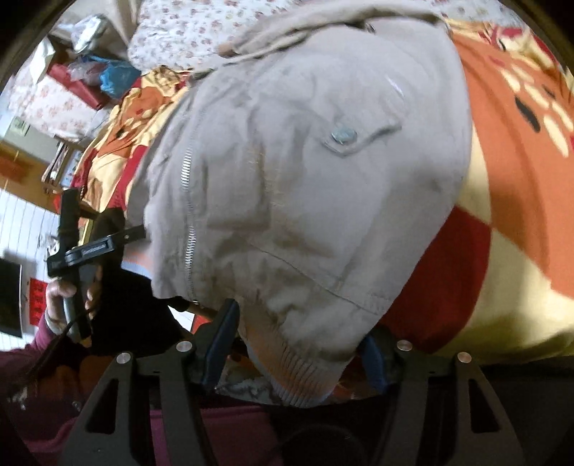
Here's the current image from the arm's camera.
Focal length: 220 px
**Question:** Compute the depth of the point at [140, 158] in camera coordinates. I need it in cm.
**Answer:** 34.7 centimetres

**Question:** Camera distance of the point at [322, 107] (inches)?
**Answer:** 5.5 inches

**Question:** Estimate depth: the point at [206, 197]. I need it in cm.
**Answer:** 16.2 centimetres

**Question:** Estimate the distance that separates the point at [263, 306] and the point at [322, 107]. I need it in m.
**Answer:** 0.147 metres

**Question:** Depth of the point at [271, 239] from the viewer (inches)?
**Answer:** 5.5 inches

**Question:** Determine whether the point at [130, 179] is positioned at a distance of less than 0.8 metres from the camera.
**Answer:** yes

